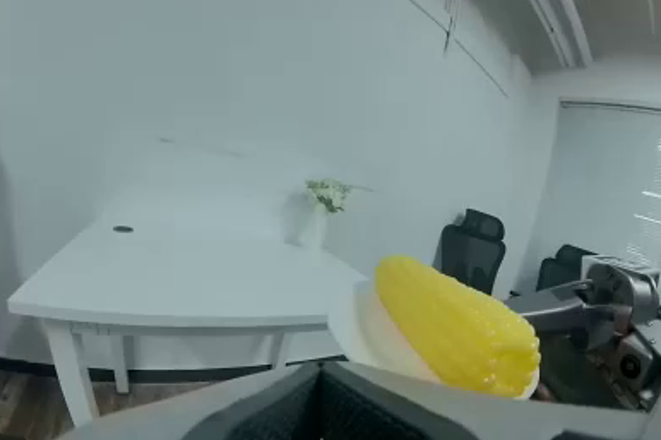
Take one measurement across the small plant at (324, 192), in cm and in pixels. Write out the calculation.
Actual size ≈ 17.4 cm
Endpoints: (305, 184), (344, 201)
Apparent size = √((344 − 305)² + (201 − 184)²) = 43 px
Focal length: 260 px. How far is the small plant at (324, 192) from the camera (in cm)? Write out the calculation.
Depth = focal length × actual size / apparent size = 260 × 17.4 / 43 = 105.2 cm
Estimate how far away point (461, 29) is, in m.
1.325
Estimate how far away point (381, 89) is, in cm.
118.7
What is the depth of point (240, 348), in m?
1.245
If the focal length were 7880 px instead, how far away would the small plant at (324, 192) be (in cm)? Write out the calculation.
Depth = focal length × actual size / apparent size = 7880 × 17.4 / 43 = 3188.7 cm
